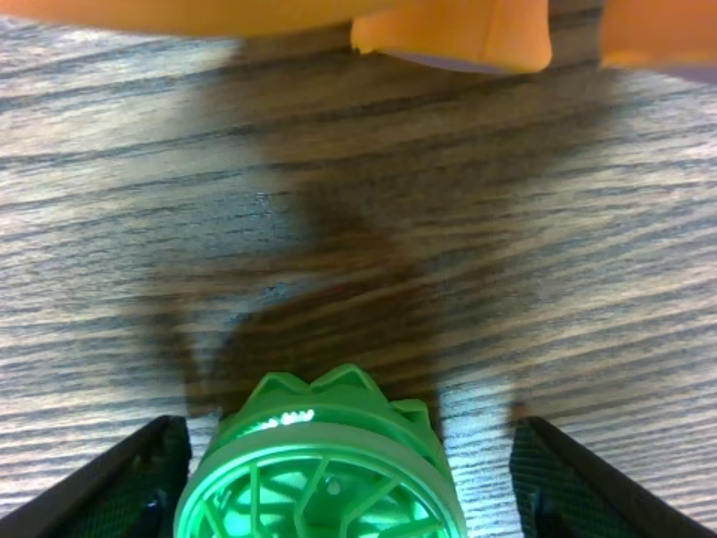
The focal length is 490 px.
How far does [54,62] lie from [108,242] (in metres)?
0.032

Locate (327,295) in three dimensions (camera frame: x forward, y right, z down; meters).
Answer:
(0.093, -0.006, 0.005)

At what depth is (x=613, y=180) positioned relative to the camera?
8.5 centimetres

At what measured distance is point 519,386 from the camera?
3.88 inches

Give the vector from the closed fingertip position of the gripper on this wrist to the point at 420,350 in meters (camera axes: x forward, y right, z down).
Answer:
(0.001, 0.016, -0.018)

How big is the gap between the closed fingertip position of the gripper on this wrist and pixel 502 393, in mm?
34

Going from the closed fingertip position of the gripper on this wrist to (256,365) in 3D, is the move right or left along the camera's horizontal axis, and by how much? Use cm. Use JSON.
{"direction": "left", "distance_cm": 1.7}

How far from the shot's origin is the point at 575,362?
3.81 inches

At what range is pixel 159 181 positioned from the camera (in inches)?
3.38

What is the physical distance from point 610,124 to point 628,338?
1.61 inches

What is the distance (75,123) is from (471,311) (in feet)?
0.260

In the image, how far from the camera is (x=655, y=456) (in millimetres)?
104

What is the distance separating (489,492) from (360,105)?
3.38 inches

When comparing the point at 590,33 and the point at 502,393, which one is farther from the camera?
the point at 502,393

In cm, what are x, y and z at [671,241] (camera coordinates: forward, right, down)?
(8.8, 5.6, -0.5)

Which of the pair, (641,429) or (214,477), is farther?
(641,429)

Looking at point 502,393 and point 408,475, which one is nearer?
point 408,475

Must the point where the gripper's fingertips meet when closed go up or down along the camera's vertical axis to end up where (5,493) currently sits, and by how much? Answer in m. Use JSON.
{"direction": "down", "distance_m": 0.019}

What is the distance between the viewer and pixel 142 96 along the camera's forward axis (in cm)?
8.1

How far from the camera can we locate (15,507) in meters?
0.112

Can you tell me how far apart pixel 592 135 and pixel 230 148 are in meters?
0.062

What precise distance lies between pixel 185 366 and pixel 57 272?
3.1 cm

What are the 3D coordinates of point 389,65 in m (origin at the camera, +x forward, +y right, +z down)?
(0.079, 0.005, -0.033)

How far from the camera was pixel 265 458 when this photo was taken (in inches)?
2.99

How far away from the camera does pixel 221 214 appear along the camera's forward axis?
8.8 cm
